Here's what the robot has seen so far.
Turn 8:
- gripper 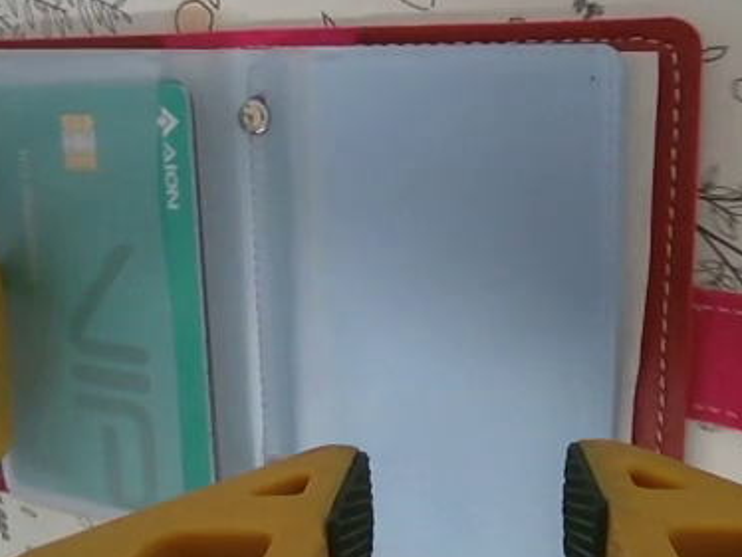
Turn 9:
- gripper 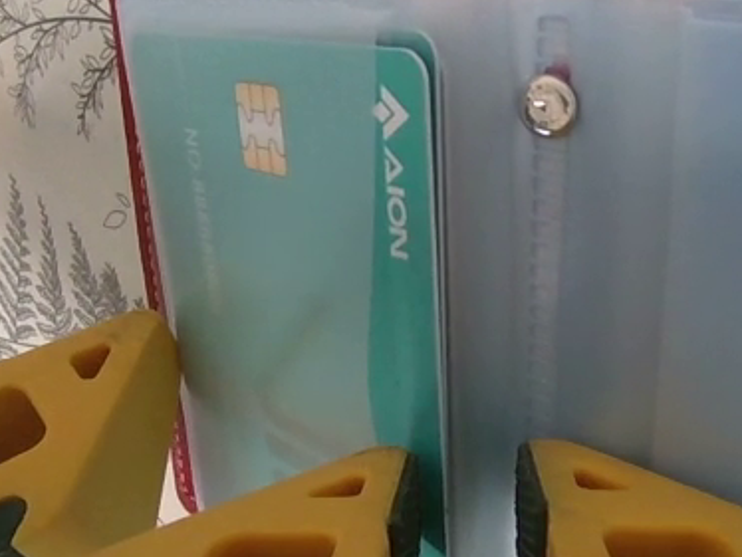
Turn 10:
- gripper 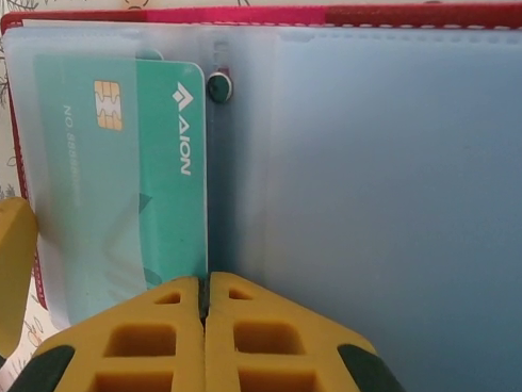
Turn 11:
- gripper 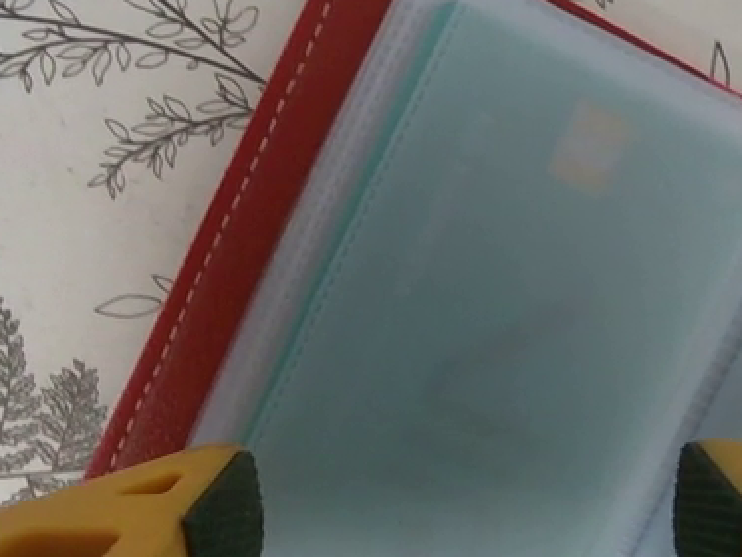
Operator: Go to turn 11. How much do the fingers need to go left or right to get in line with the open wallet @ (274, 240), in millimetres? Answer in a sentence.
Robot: Measured sideways from the fingers, the position of the open wallet @ (274, 240) is 28 millimetres to the left.
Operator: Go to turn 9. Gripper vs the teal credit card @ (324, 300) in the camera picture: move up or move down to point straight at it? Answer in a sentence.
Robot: For the fingers to point right at the teal credit card @ (324, 300), the wrist-cam view says move up.
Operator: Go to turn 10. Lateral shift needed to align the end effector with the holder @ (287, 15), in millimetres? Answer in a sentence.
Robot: Lining my fingers up with the holder @ (287, 15) takes a sideways move of 15 millimetres to the right.
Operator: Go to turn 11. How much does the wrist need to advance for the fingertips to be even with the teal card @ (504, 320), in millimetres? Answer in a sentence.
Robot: Counting only the direction the gripper points, the teal card @ (504, 320) is ahead of the jaw tips by 23 millimetres.
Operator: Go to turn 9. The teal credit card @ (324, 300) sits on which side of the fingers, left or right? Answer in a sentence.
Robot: Measured against the claw, the teal credit card @ (324, 300) lies left.
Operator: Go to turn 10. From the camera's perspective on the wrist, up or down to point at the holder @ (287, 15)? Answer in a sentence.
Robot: The gripper, to aim squarely at the holder @ (287, 15), must move in the image up.
